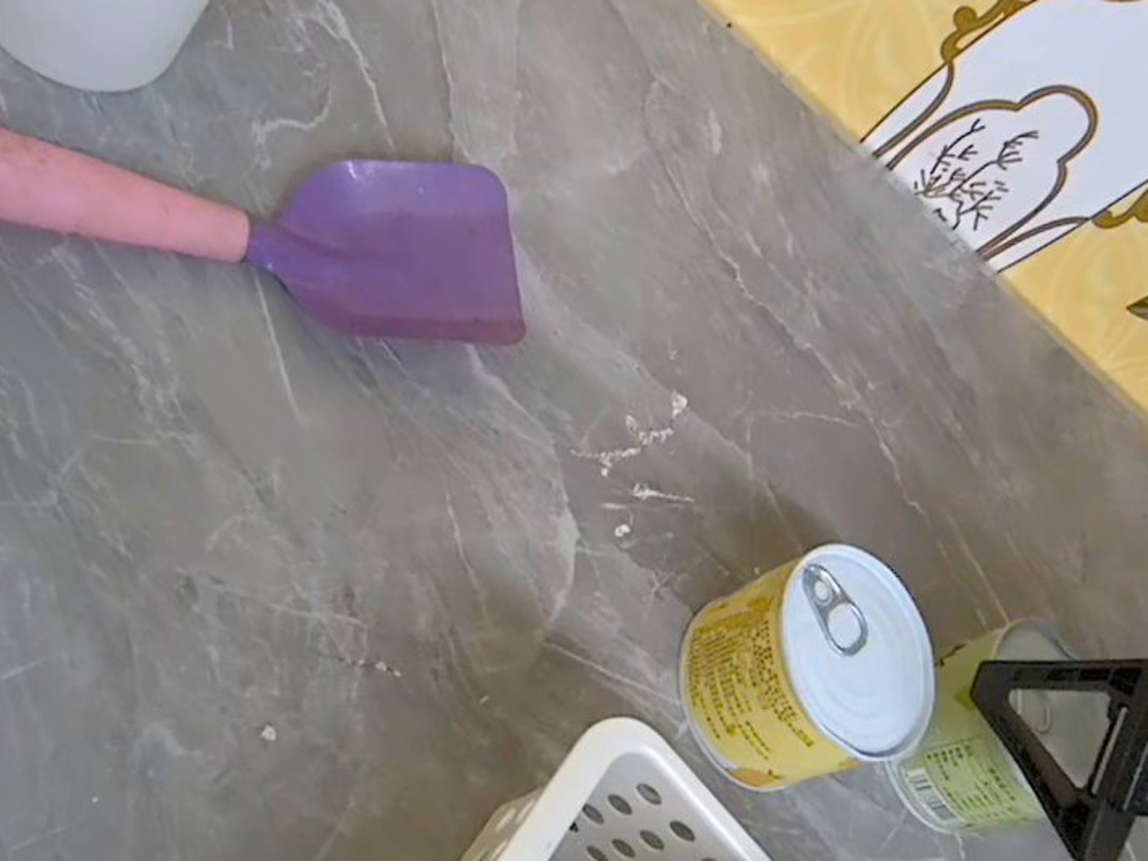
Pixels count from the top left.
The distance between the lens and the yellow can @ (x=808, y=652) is 37.8 centimetres.
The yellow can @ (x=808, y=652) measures 9.3 centimetres across.
